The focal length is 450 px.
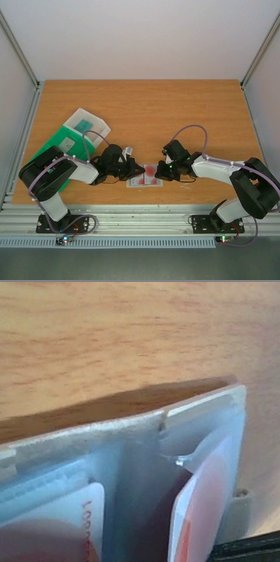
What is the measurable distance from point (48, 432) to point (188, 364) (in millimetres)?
55

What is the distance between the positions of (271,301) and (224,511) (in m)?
0.080

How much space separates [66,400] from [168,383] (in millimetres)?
38

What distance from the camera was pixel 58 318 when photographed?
0.084 m

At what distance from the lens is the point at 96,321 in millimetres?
93

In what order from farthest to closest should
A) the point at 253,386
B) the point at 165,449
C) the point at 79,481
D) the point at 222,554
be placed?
the point at 253,386, the point at 222,554, the point at 165,449, the point at 79,481

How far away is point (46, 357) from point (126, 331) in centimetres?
2.4

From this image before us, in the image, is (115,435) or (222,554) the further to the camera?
(222,554)

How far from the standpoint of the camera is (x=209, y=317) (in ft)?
0.431

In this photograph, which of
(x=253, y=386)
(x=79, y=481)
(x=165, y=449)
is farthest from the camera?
(x=253, y=386)

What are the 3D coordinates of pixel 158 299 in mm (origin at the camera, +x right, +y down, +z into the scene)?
(4, -29, 109)

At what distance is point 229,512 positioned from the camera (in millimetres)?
151

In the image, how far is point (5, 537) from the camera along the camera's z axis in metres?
0.076

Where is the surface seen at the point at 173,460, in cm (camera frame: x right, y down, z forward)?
(0.8, 1.0, 11.0)

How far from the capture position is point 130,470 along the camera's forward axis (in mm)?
104

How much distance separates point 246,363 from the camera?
0.161 meters

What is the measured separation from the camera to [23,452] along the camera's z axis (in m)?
0.079

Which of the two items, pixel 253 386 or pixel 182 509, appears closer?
pixel 182 509

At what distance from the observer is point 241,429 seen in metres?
0.145

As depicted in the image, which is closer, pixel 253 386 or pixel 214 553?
pixel 214 553

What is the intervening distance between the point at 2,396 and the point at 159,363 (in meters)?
0.048

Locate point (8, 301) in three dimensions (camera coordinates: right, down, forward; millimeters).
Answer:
(-21, -19, 75)
